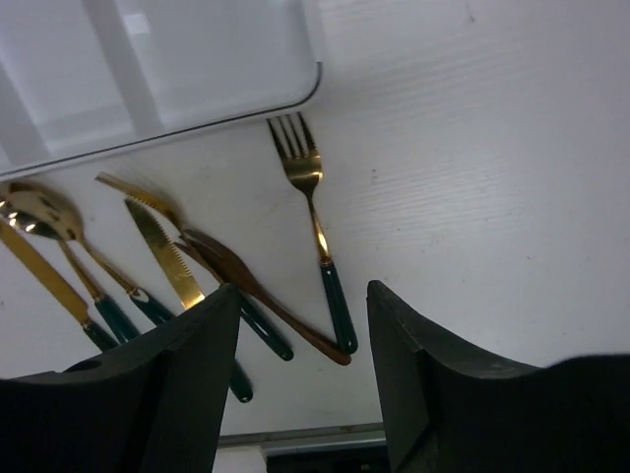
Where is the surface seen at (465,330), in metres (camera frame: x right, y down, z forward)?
(0.113, 0.070, 0.296)

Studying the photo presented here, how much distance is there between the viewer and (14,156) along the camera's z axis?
0.247 m

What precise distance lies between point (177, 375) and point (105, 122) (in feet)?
0.672

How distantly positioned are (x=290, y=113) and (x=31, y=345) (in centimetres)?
30.3

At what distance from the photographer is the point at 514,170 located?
23.8 cm

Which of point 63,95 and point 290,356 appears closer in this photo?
point 63,95

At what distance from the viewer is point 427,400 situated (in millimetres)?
70

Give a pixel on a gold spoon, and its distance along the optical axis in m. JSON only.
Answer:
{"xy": [34, 212], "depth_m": 0.255}

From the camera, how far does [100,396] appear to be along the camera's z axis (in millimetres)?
56

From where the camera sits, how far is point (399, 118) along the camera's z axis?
0.228m

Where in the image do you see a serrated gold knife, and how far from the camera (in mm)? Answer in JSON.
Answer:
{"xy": [162, 251], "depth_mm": 279}

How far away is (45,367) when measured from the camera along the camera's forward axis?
1.129 feet

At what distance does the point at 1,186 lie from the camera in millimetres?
253

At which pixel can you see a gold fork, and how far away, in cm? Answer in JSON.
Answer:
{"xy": [304, 173], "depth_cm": 24.7}

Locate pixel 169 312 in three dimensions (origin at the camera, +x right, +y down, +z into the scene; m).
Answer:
(-0.116, 0.058, 0.306)

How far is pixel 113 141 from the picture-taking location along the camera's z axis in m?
0.240

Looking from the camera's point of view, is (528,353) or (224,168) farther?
(528,353)

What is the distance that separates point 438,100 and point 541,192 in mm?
90

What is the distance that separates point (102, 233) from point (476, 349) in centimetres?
27.1

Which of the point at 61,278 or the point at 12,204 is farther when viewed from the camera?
the point at 61,278
